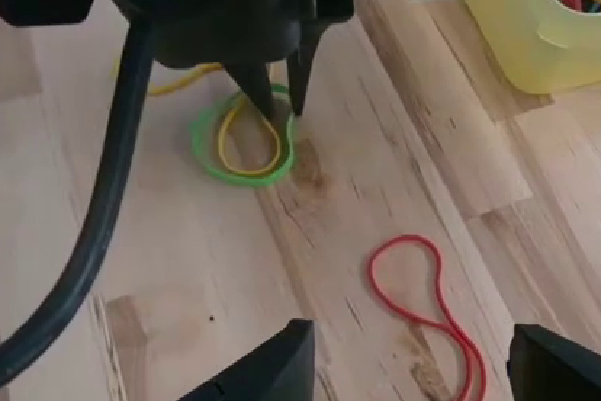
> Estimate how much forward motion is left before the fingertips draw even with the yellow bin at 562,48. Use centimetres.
About 15.8cm.
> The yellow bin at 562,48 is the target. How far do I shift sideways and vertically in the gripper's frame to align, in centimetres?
Right 8.3cm; up 7.0cm.
